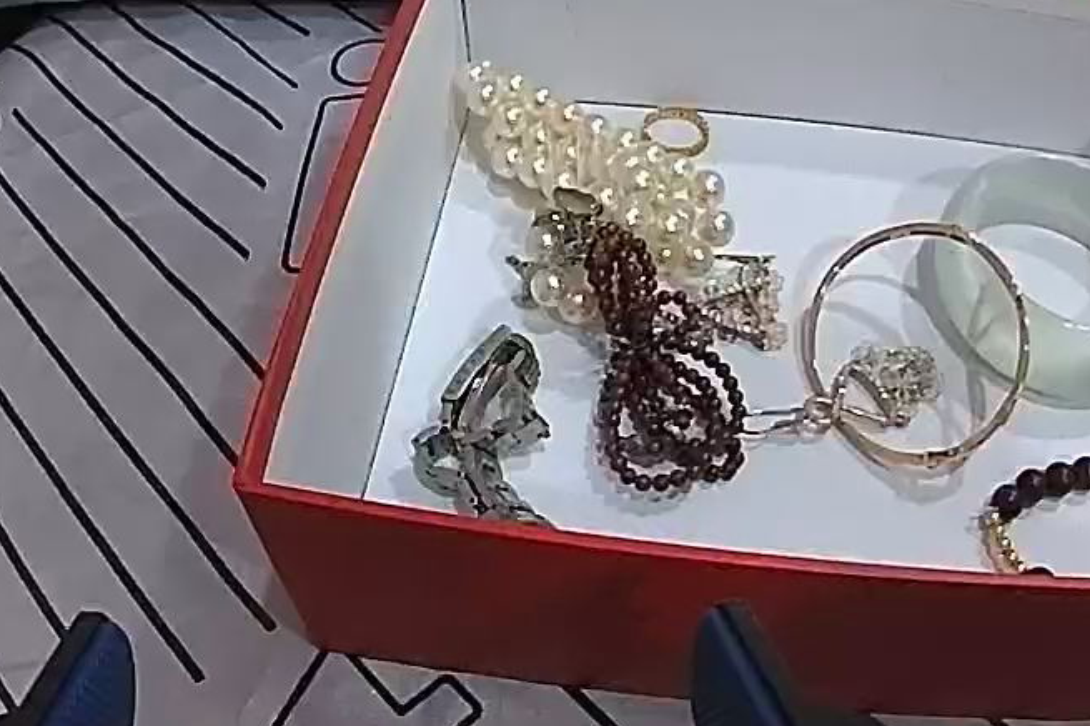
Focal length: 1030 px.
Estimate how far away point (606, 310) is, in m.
0.228
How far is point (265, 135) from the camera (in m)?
0.303
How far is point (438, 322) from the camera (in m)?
0.255
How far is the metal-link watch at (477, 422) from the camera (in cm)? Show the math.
Real span: about 2.4 cm
Edges: (437, 421), (547, 425)
Span in the image = sqrt((547 - 437)^2 + (425 - 421)^2) = 110 px
Distance from the camera = focal length * real span / span in the image = 1030 * 2.4 / 110 = 22.5 cm
